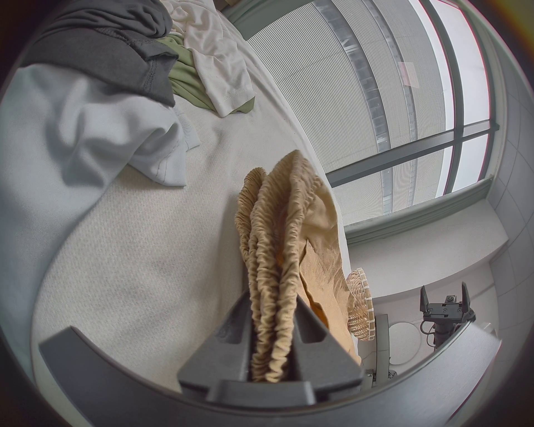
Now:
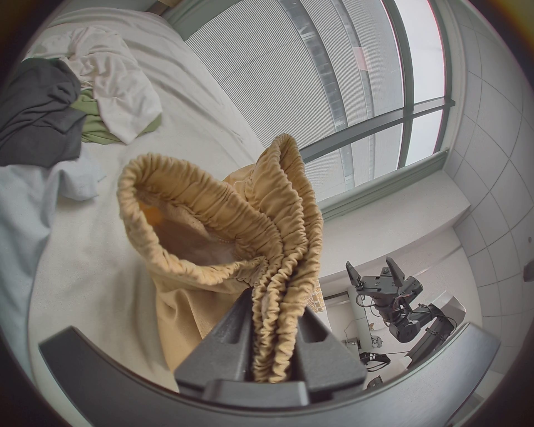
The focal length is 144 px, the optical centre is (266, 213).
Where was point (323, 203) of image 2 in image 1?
[363, 224]
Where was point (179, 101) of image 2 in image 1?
[262, 92]
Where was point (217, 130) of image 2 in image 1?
[292, 132]
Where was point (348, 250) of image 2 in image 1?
[384, 277]
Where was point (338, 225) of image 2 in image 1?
[378, 248]
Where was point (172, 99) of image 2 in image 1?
[256, 88]
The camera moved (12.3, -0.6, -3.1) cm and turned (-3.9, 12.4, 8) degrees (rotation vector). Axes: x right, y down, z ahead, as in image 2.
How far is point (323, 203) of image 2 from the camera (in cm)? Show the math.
Same point in image 1: (363, 224)
Lens distortion: too large to triangulate
Depth ≈ 177.0 cm
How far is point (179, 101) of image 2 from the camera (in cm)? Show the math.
Same point in image 1: (262, 92)
Lens distortion: too large to triangulate
Depth ≈ 29.4 cm
